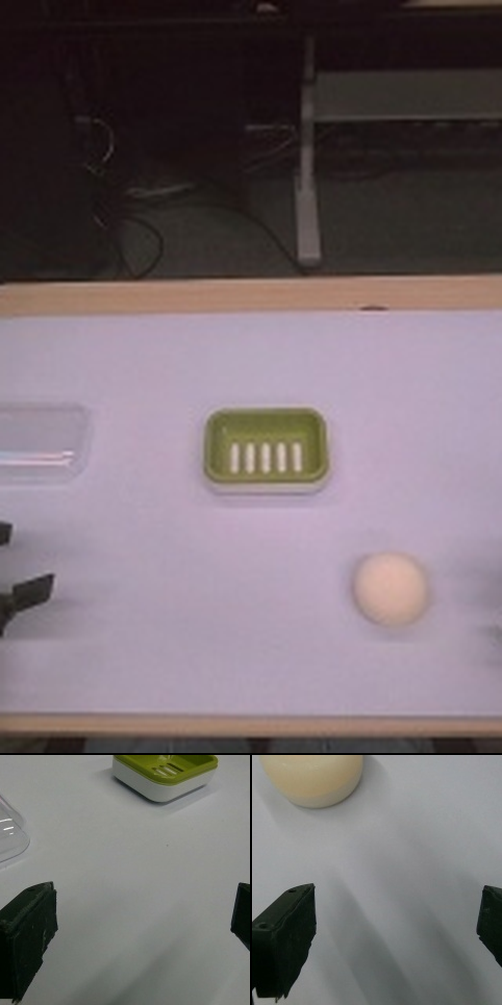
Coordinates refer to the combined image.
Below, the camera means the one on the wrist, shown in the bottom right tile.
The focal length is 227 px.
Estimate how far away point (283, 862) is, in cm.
14.1
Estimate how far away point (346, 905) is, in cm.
12.9
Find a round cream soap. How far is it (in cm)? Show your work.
Location: (311, 777)
Edges: (271, 781), (358, 781)
Apparent size = 358 - 271 = 87 px
Physical size ~ 5.2 cm
Distance = focal length * physical size / apparent size = 227 * 5.2 / 87 = 13.6 cm
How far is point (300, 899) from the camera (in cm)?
8.1
